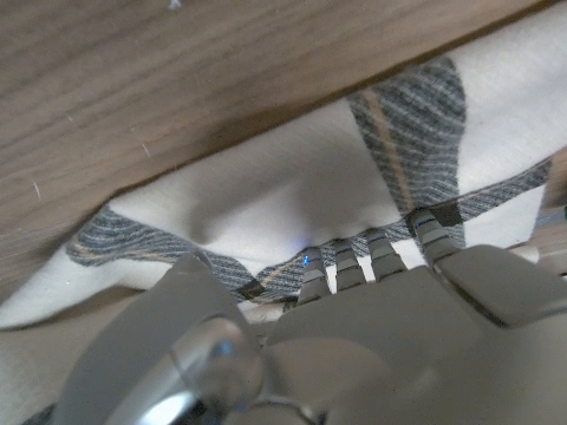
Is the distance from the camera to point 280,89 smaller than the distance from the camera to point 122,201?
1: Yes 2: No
1: Yes
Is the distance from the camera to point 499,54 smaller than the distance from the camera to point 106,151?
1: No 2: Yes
2: Yes
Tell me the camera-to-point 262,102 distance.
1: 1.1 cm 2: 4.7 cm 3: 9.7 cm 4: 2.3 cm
3: 9.7 cm
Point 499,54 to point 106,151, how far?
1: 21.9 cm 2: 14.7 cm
2: 14.7 cm
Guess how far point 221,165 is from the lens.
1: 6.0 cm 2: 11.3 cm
2: 11.3 cm
